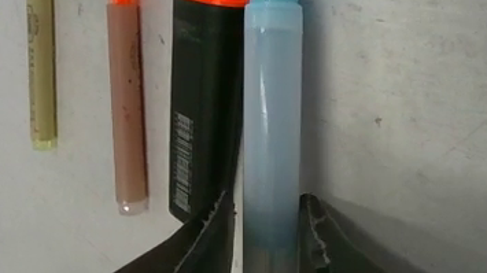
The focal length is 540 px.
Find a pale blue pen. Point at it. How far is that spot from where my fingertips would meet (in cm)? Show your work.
Where the fingertips would meet: at (265, 209), depth: about 14.9 cm
Pale blue pen: at (275, 14), depth: about 13.0 cm
Ahead = object depth - fingertip depth = 13.0 - 14.9 = -1.9 cm
Right of the fingertips: about 0.3 cm
Down from the fingertips: about -4.9 cm
Distance = sqrt(ahead^2 + right^2 + down^2) = sqrt((-1.9)^2 + 0.3^2 + (-4.9)^2) = 5.3 cm
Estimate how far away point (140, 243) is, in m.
0.225
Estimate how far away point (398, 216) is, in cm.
13.0
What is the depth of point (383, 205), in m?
0.133
